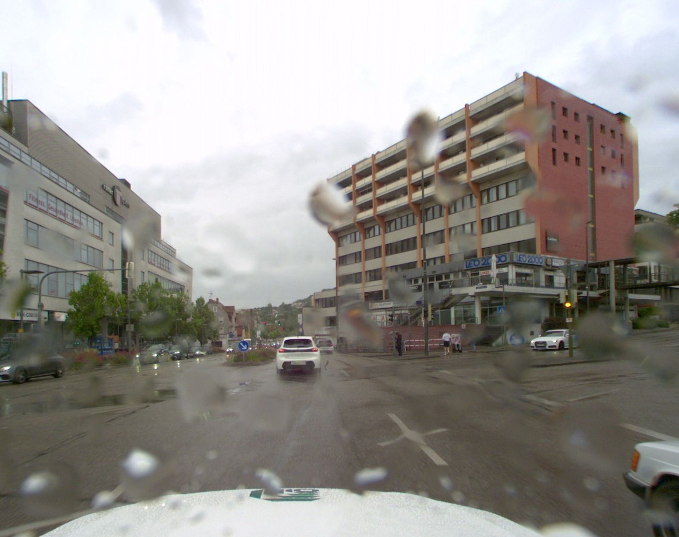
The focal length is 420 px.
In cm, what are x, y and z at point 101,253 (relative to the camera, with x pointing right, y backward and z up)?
(-2961, -4980, 195)

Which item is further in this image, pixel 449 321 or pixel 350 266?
pixel 350 266

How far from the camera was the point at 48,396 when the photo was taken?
1029cm

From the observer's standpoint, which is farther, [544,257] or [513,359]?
[544,257]

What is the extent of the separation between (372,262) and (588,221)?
30.2 metres

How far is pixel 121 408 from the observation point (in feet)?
27.4

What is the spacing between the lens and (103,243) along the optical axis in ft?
164

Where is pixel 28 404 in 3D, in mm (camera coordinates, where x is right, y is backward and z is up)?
(-7395, -8841, -3138)

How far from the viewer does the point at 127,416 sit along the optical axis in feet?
24.5

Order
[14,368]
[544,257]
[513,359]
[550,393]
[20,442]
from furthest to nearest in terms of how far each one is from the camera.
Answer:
[544,257], [513,359], [14,368], [550,393], [20,442]

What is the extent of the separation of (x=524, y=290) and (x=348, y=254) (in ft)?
127

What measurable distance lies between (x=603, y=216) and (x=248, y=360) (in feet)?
187

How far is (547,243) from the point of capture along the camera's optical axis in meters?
53.4

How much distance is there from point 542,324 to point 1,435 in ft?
157

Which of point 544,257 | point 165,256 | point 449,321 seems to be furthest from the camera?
point 165,256

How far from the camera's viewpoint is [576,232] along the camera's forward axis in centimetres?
5765

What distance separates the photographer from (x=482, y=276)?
179ft

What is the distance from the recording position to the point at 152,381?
13.9 m

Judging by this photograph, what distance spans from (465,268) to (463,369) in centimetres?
3851

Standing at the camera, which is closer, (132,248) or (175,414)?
(175,414)

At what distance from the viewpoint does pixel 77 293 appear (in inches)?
1519

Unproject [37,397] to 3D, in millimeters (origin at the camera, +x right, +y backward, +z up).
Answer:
(-8219, -10207, -3414)

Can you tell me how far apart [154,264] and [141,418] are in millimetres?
68883
